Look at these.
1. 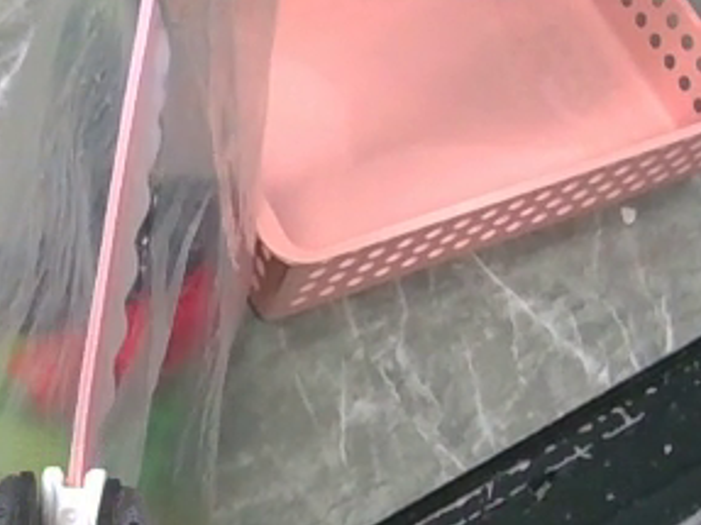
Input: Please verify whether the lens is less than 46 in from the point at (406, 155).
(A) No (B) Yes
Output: B
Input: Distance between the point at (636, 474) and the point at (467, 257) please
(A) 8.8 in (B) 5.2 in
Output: B
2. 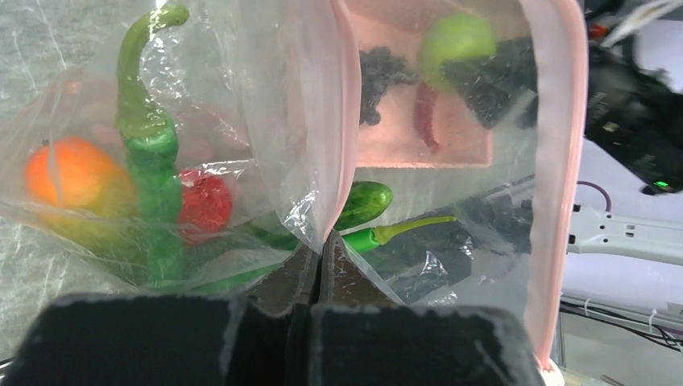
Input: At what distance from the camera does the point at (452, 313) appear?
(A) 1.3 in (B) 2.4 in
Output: A
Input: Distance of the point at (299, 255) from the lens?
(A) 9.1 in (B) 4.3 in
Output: B
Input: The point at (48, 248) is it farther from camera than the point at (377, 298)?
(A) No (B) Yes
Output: B
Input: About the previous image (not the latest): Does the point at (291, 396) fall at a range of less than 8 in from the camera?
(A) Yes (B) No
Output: B
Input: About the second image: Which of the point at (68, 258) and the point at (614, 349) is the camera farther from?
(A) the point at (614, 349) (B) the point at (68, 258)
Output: A
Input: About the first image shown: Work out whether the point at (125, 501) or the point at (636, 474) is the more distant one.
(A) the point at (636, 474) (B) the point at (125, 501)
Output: A
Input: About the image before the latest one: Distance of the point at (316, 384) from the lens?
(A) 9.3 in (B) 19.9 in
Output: B
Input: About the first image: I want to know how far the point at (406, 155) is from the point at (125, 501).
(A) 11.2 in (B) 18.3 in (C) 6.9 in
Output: B
